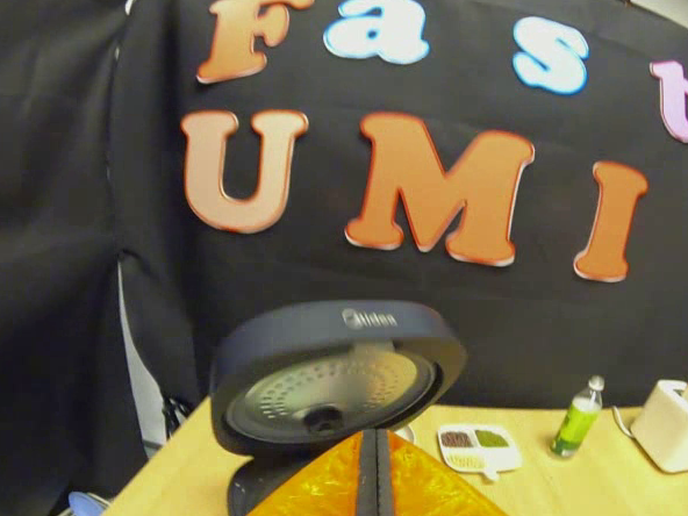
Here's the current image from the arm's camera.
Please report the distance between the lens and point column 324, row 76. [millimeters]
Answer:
The camera is 676 mm from point column 324, row 76.
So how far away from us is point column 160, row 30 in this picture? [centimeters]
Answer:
Its depth is about 71.7 cm.
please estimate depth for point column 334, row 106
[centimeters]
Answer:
The depth is 68.6 cm.
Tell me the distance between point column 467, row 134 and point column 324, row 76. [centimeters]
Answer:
It comes to 31.6 cm.
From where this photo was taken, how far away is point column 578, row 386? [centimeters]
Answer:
The camera is 71.6 cm from point column 578, row 386.
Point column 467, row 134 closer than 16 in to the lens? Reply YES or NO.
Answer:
NO
